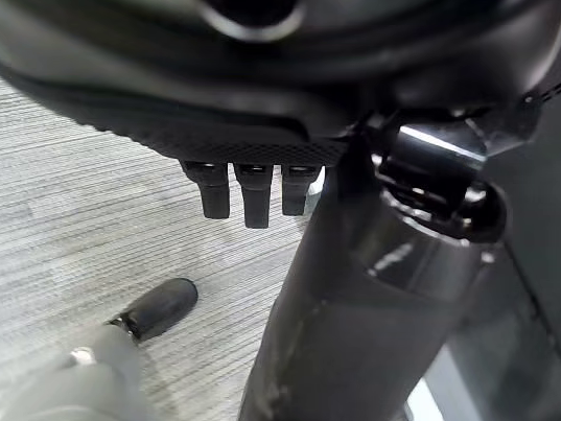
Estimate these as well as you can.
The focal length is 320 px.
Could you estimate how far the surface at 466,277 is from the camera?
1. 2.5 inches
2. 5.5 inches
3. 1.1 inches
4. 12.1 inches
1. 2.5 inches
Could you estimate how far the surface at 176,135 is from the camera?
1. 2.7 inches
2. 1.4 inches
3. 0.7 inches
1. 2.7 inches
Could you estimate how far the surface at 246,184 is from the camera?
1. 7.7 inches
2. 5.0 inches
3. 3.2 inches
2. 5.0 inches
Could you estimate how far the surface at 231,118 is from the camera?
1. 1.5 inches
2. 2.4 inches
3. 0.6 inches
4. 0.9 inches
2. 2.4 inches
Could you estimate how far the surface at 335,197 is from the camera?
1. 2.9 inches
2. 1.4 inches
1. 2.9 inches
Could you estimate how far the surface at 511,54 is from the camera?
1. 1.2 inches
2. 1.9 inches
2. 1.9 inches
